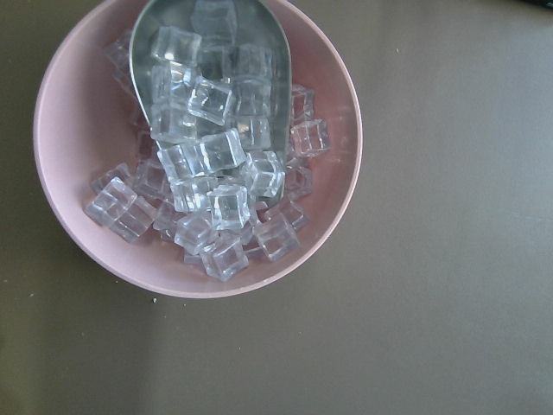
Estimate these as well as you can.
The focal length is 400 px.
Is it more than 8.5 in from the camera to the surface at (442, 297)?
Yes
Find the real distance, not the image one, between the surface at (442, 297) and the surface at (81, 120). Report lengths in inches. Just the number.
13.0
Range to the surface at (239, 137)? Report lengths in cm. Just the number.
25.5
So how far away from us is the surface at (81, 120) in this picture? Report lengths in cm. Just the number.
27.0
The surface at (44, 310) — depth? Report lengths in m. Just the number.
0.328
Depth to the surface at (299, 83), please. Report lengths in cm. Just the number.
29.9
